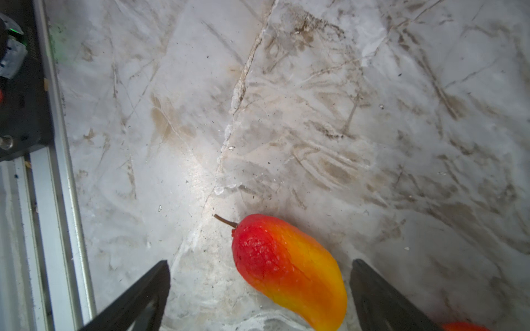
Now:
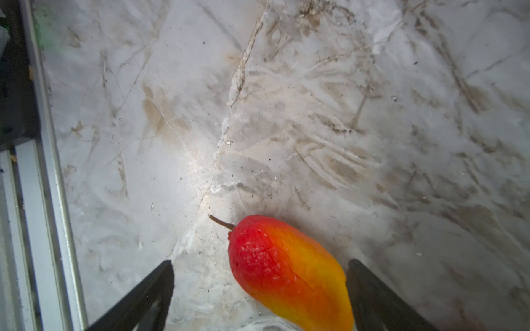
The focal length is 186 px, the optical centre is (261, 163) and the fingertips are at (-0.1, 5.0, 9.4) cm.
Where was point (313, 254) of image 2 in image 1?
[310, 248]
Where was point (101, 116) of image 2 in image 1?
[112, 124]
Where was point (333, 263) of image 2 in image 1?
[328, 257]
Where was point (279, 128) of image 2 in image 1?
[277, 134]
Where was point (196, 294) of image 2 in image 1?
[201, 290]
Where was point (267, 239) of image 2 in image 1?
[267, 235]
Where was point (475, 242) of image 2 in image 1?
[457, 236]
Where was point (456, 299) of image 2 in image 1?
[441, 289]
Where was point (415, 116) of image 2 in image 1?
[401, 123]
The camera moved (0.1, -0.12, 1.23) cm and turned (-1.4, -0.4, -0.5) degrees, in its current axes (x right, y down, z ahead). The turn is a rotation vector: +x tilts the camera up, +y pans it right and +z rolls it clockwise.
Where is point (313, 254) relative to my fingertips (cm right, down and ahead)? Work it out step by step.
In image 1: (310, 248)
Lens distortion: small
Corrected for the turn = (310, 248) rotated by (1.4, 0.4, 0.5) degrees = (310, 243)
Shift in y = 243 - 254 = -11 px
Pixels from centre = 243 - 163 = 80 px
Depth = (focal length × move down - pixels from centre × move ahead) / shift = (186 × (-0.12) - 80 × 1.23) / (-11) = (-22.32 - 98.4) / (-11) = -120.72 / (-11) = 11.0 cm
Right of the camera ≈ 3.1 cm
Down from the camera ≈ 5.0 cm
Offset = (right, down, depth) - fingertips = (3.1, 5.0, 11.0) - (-0.1, 5.0, 9.4) = (3.2, 0.0, 1.6) cm
Would closing now pinch that exact spot? maybe
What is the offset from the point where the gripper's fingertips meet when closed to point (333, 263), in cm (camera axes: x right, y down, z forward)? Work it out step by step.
In image 1: (328, 257)
Lens distortion: small
Corrected for the turn = (328, 257) rotated by (1.4, 0.4, 0.5) degrees = (328, 252)
Shift in y = 252 - 263 = -11 px
Pixels from centre = 252 - 163 = 89 px
Depth = (focal length × move down - pixels from centre × move ahead) / shift = (186 × (-0.12) - 89 × 1.23) / (-11) = (-22.32 - 109.47) / (-11) = -131.79 / (-11) = 12.0 cm
Right of the camera ≈ 4.6 cm
Down from the camera ≈ 6.1 cm
Offset = (right, down, depth) - fingertips = (4.6, 6.1, 12.0) - (-0.1, 5.0, 9.4) = (4.7, 1.1, 2.6) cm
Would closing now pinch that exact spot? no
